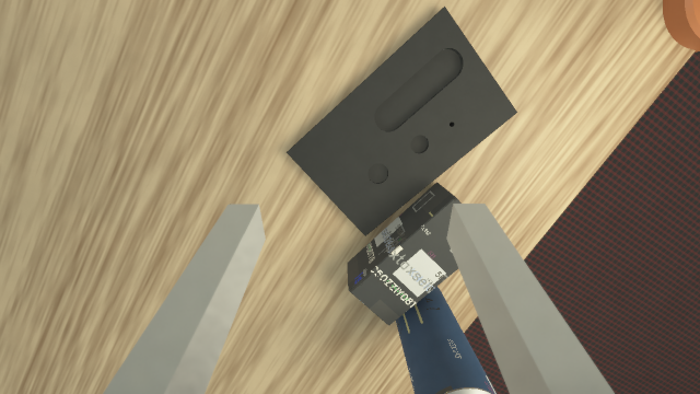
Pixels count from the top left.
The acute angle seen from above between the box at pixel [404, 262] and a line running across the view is 44°.
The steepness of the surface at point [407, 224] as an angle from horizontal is 90°.
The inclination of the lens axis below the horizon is 74°.
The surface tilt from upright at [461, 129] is 90°.
